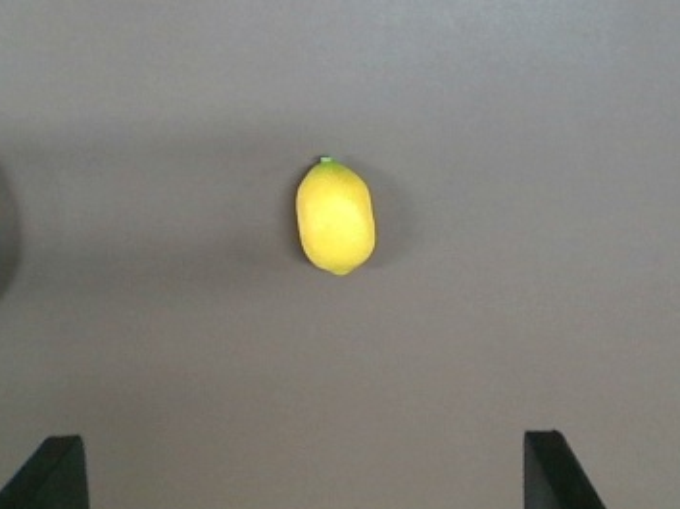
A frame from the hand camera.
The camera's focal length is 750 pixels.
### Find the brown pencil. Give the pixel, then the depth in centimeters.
I can't find the brown pencil in this picture.

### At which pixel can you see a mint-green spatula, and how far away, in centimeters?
I can't see the mint-green spatula here.

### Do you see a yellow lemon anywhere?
Yes

